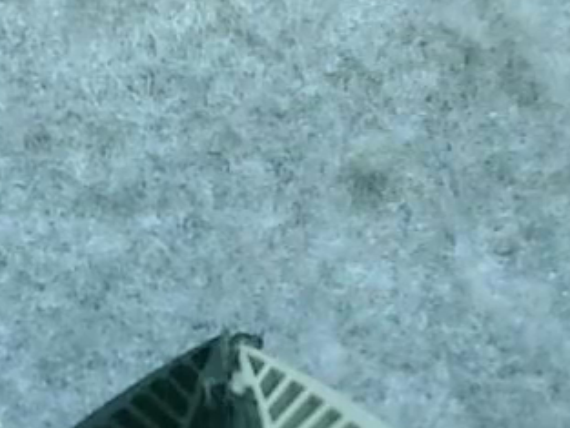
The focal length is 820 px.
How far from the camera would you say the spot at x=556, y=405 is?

About 133 mm

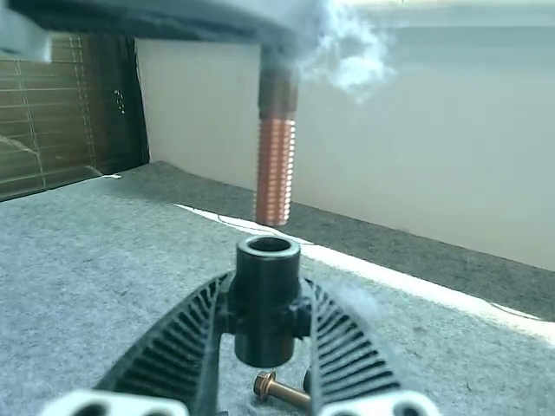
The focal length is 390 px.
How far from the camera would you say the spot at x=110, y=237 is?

About 495 mm

